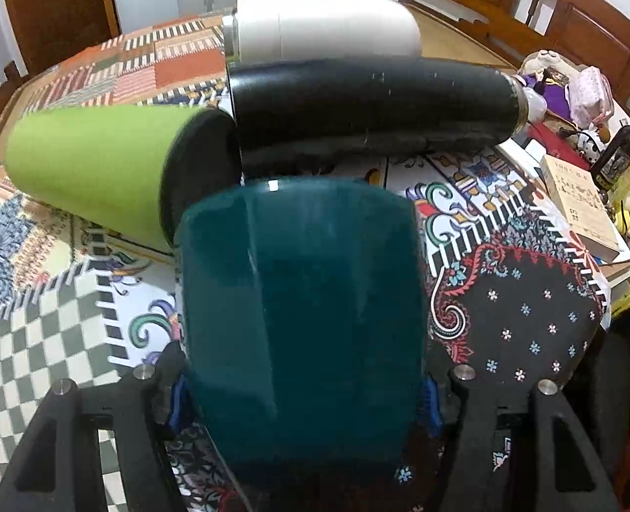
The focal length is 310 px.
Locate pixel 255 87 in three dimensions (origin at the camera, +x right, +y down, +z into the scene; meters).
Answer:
(-0.026, -0.074, 0.118)

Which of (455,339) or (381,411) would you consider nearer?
(381,411)

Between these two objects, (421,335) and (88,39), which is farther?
(88,39)

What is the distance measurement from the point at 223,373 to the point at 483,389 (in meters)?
0.068

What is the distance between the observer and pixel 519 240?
0.523ft

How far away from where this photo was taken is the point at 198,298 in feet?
0.221

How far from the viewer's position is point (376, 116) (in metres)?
0.138

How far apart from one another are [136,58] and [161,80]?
9.41 inches

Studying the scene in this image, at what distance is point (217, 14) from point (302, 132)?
1162 millimetres

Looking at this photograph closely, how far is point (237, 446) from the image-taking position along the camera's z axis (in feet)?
0.213

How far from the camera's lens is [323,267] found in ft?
0.200

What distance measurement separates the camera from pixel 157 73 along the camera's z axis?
1.900 feet

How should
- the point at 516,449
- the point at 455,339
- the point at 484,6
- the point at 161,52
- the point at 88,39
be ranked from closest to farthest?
1. the point at 516,449
2. the point at 455,339
3. the point at 161,52
4. the point at 484,6
5. the point at 88,39

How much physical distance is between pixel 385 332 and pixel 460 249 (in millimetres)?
110

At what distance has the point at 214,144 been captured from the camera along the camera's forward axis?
0.372 ft

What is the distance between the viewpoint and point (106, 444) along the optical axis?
0.089m

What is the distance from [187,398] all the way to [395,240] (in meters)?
0.074

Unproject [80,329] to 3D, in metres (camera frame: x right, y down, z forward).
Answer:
(-0.115, 0.039, 0.115)

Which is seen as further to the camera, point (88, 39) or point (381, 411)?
point (88, 39)

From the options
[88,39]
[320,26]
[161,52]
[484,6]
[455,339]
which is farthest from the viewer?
[88,39]

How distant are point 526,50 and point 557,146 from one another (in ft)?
2.578

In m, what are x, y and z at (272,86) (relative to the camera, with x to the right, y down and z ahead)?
(-0.019, -0.075, 0.120)

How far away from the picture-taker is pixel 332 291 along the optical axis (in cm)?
6.2
